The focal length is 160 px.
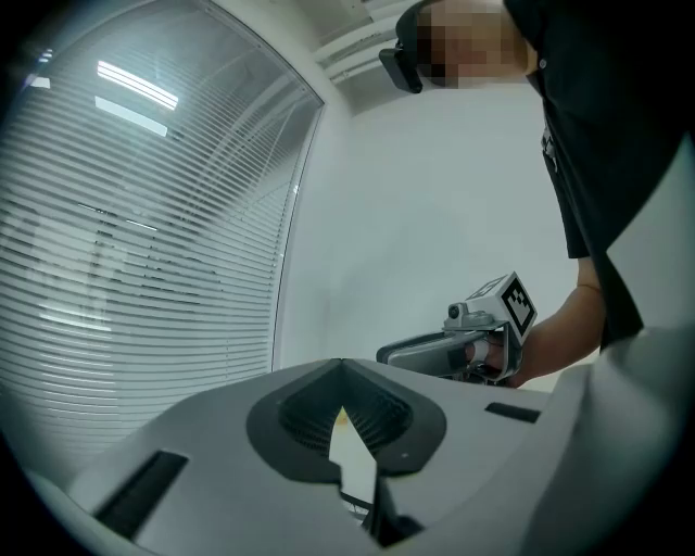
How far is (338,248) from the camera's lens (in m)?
0.65

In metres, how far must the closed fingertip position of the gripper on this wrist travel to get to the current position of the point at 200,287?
0.49

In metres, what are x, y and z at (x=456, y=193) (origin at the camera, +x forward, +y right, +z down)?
(0.556, 0.449, -0.347)

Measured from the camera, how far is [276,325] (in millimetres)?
580

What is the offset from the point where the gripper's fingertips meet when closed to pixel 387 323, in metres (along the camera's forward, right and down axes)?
(0.430, 0.129, 0.100)

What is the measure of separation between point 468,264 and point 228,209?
828mm

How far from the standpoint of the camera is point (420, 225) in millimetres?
577

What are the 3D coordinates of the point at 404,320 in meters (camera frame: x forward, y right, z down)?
(0.524, 0.193, 0.144)

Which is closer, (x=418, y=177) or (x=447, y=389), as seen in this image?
(x=447, y=389)

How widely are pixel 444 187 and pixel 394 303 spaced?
0.53 meters

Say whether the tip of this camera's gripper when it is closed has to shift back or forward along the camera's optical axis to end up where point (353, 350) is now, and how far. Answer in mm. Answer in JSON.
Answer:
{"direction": "forward", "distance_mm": 442}

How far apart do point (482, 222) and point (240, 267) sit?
2.910 feet

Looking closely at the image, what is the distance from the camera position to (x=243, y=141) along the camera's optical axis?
1.454 feet

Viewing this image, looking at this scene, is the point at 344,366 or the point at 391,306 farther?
the point at 391,306

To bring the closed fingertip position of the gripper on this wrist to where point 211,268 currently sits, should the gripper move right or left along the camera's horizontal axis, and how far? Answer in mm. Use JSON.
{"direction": "left", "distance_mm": 402}

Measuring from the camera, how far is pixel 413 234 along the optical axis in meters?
0.58

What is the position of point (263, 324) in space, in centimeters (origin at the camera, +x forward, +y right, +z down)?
(54.4, -30.3, 16.7)

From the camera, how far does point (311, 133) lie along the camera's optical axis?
74.1cm

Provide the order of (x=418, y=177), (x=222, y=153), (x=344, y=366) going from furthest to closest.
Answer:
(x=418, y=177) > (x=222, y=153) > (x=344, y=366)

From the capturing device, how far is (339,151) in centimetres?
81.5

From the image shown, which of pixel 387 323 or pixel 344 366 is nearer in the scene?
pixel 344 366

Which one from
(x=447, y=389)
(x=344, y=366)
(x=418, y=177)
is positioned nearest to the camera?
(x=447, y=389)

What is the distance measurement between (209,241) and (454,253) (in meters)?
0.80

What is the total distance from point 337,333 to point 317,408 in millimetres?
522

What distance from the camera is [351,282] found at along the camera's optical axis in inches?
23.76

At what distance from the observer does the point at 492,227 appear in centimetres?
49.0

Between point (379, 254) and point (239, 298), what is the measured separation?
507mm
